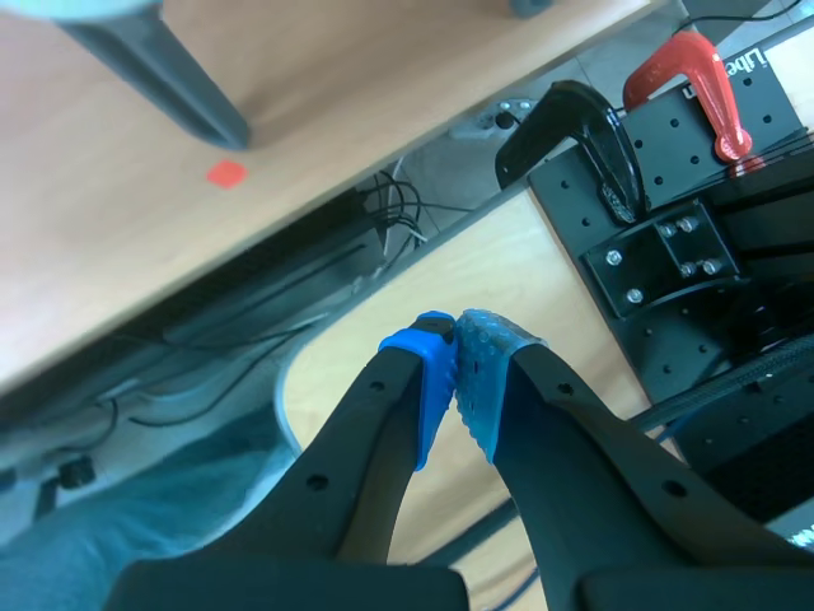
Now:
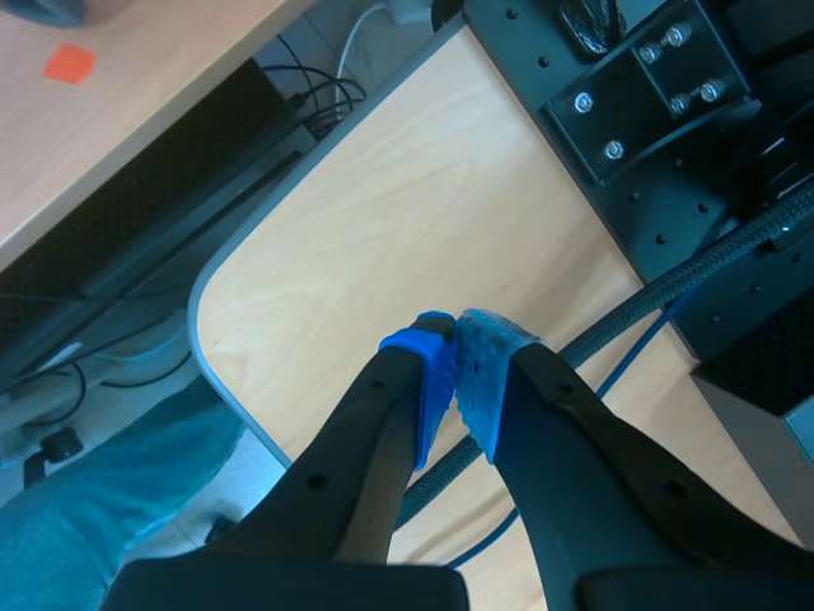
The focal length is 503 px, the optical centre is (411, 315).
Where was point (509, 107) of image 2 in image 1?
[555, 251]
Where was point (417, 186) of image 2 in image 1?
[477, 301]
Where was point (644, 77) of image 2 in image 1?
[662, 244]
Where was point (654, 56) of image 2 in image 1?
[670, 233]
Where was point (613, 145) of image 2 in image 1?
[634, 292]
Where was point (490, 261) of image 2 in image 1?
hidden
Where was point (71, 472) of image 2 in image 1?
[103, 499]
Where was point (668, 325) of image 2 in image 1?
[669, 440]
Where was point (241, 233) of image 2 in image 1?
[332, 318]
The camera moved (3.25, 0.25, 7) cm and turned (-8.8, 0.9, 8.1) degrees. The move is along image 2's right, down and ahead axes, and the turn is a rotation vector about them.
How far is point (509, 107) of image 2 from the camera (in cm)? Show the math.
Same point in image 1: (555, 251)
Lens distortion: small
Corrected for the turn = (555, 251) rotated by (8.8, -0.9, -8.1) degrees = (535, 151)
Parallax in y = 151 - 107 = 44 px
Pixels from centre = 151 - 315 = -164 px
Depth = (focal length · move down - pixels from centre · move ahead) / parallax = (503 · 0.25 - (-164) · 7) / 44 = (125.75 - (-1148)) / 44 = 1273.75 / 44 = 28.9 cm
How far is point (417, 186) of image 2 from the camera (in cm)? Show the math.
Same point in image 1: (477, 301)
Lens distortion: small
Corrected for the turn = (477, 301) rotated by (8.8, -0.9, -8.1) degrees = (462, 214)
Parallax in x = 462 - 417 = 45 px
Pixels from centre = 462 - 411 = 51 px
Depth = (focal length · move right - pixels from centre · move ahead) / parallax = (503 · 3.25 - 51 · 7) / 45 = (1634.75 - 357) / 45 = 1277.75 / 45 = 28.4 cm
